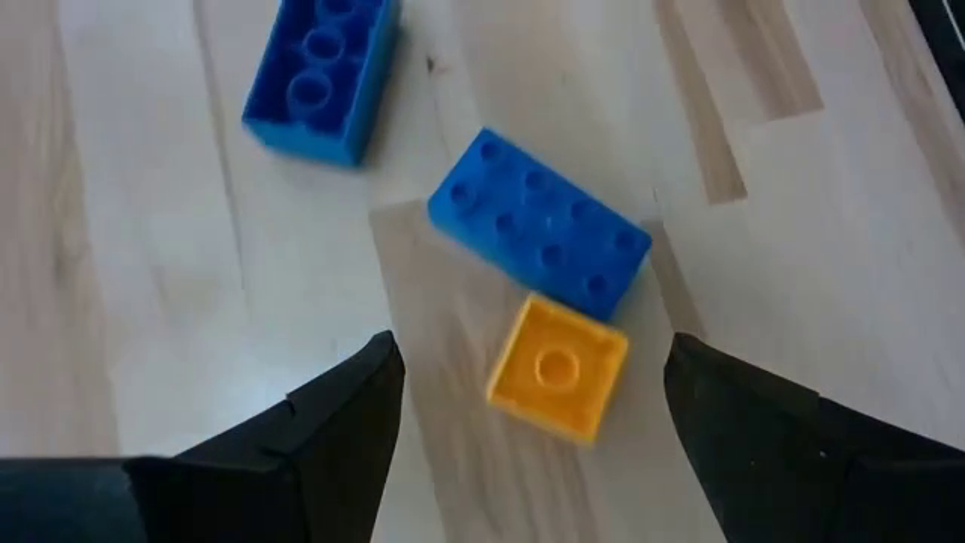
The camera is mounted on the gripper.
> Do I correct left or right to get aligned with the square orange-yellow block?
right
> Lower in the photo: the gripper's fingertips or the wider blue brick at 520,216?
the gripper's fingertips
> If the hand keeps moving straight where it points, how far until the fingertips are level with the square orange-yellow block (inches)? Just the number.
1.1
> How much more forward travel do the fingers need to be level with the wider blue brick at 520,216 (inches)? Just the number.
1.9
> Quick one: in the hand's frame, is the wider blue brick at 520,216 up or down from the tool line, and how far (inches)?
up by 0.9
